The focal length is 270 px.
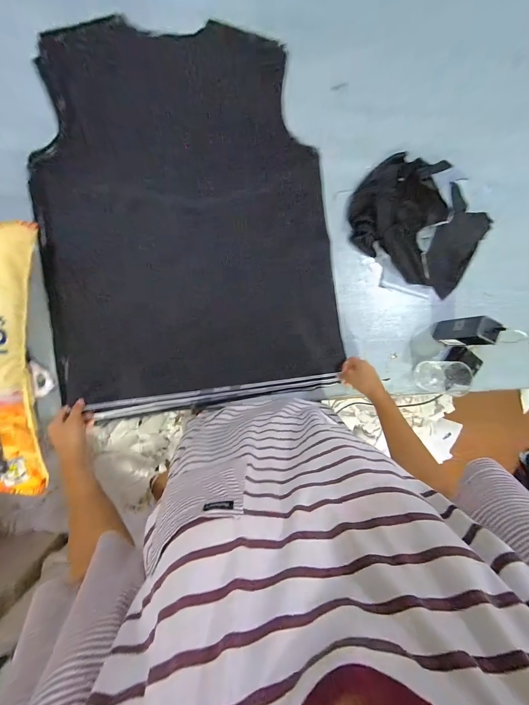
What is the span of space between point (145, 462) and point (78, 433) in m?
0.753

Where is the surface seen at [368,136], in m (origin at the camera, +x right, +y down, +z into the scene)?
(0.251, -0.521, 0.662)

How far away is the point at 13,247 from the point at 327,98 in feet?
2.410

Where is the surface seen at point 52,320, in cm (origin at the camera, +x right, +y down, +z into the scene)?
(-45.3, -6.9, 58.4)

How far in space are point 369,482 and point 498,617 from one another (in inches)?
3.90

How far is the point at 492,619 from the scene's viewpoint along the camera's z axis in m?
0.149

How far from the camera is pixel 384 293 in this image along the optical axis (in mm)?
677

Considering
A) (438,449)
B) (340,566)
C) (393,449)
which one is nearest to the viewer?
(340,566)

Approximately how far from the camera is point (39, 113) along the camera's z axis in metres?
0.732

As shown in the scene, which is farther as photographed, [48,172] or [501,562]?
[48,172]

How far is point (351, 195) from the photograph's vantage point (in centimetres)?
65.3

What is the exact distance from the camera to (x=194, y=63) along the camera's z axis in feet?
1.979

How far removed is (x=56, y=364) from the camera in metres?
0.588

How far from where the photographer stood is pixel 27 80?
2.269 ft

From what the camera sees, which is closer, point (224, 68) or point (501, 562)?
point (501, 562)

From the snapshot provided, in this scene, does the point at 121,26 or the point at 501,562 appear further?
the point at 121,26

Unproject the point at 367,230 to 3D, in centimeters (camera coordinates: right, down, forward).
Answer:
(24.3, -28.7, 64.3)

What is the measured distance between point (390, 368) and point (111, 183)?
766 mm

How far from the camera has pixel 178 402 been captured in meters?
0.644

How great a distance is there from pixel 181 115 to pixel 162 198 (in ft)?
0.616

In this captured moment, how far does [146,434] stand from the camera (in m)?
1.184

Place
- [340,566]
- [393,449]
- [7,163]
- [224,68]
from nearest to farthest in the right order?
1. [340,566]
2. [393,449]
3. [224,68]
4. [7,163]

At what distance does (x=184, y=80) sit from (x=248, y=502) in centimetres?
83.4
